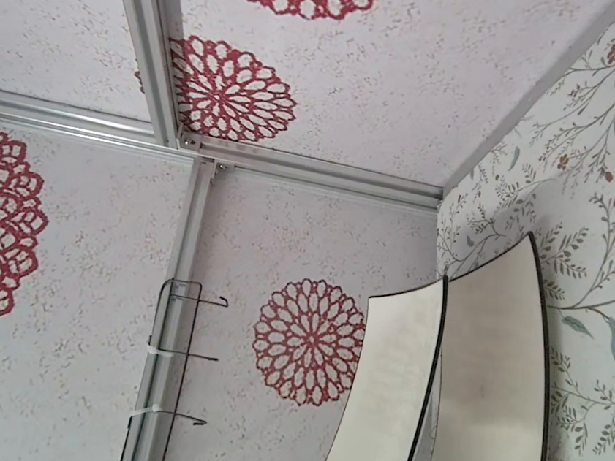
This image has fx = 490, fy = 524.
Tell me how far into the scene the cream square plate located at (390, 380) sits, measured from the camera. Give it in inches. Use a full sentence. Along the camera's viewing axis, the cream square plate located at (390, 380) is 18in out.
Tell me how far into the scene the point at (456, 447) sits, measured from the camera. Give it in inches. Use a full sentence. Along the camera's viewing axis, the point at (456, 447) is 20in out.
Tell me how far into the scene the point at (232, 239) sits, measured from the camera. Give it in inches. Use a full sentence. Along the camera's viewing axis, the point at (232, 239) is 29in out.
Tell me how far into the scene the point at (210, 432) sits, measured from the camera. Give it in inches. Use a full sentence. Along the camera's viewing axis, the point at (210, 432) is 26in out.
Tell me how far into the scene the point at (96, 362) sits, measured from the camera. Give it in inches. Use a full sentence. Along the camera's viewing axis, the point at (96, 362) is 26in out.
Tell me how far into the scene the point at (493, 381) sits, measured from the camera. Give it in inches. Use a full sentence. Along the camera's viewing axis, the point at (493, 381) is 19in out.
